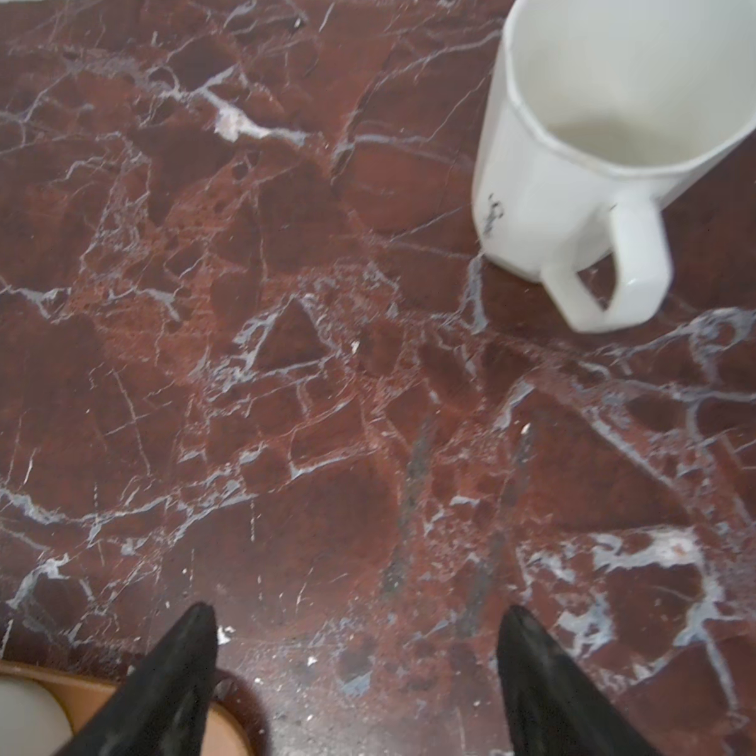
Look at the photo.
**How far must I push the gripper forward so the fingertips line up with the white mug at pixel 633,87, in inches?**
6.0

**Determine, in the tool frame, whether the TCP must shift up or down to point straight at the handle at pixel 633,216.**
up

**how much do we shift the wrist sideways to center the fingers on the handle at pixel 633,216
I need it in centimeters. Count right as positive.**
+9.4

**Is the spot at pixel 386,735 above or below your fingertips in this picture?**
Below.

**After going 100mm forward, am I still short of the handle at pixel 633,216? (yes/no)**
No.

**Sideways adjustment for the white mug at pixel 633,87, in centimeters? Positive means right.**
+12.5

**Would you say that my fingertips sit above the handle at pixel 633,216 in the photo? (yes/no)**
No.

